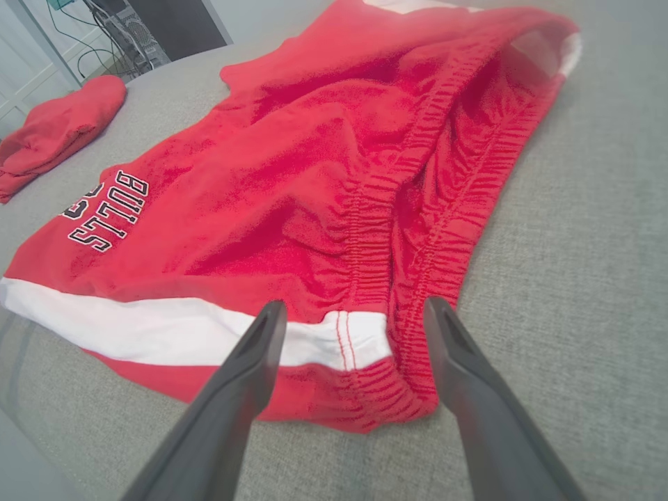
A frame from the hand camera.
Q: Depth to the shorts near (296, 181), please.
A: 16.2 cm.
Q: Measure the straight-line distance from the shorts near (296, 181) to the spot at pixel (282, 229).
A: 2.5 cm.
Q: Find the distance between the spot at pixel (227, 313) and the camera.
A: 15.8 cm.
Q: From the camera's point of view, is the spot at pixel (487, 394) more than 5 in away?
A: No.
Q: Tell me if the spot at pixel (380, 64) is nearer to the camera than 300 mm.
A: Yes.
